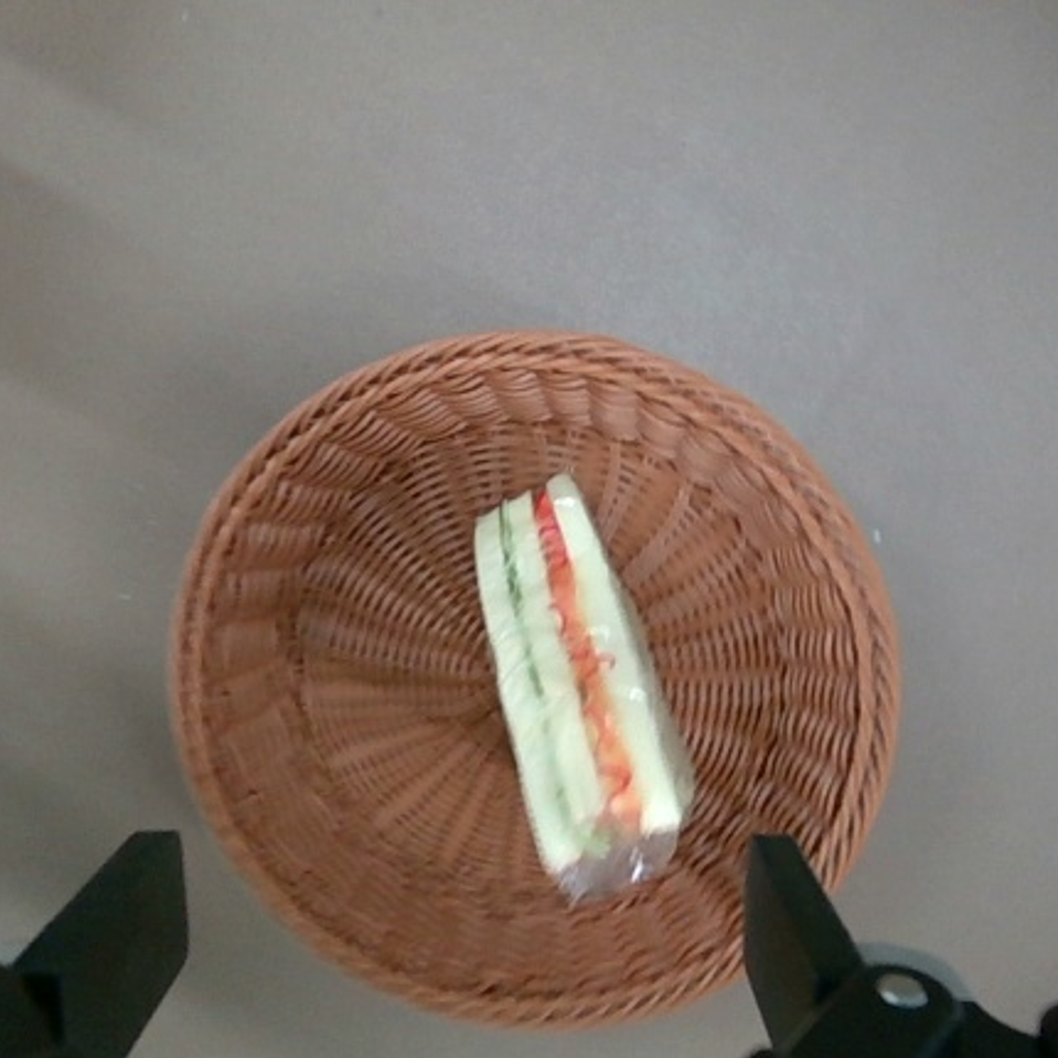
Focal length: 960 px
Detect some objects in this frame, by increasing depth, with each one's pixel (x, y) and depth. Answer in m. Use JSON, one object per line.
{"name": "wrapped sandwich", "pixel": [606, 776], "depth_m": 0.313}
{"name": "brown wicker basket", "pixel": [338, 722], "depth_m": 0.434}

